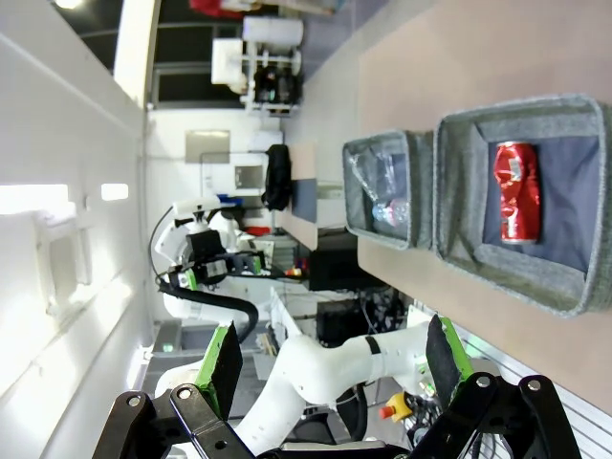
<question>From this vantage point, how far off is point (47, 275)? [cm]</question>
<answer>Somewhere near 210.3 cm.</answer>
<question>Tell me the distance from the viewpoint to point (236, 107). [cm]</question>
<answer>About 540.8 cm.</answer>
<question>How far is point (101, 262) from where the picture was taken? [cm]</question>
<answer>Looks like 326.3 cm.</answer>
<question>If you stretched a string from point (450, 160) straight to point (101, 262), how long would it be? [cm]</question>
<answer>It's about 364.6 cm.</answer>
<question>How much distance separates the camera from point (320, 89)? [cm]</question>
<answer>Approximately 369.6 cm.</answer>
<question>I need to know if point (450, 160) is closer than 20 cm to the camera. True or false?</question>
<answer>false</answer>
